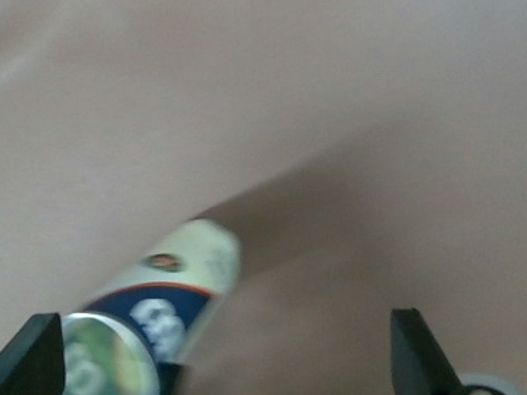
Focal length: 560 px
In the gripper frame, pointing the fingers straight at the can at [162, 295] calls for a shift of 54 millimeters to the left and 80 millimeters down.
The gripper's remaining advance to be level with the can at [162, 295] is 193 millimeters.
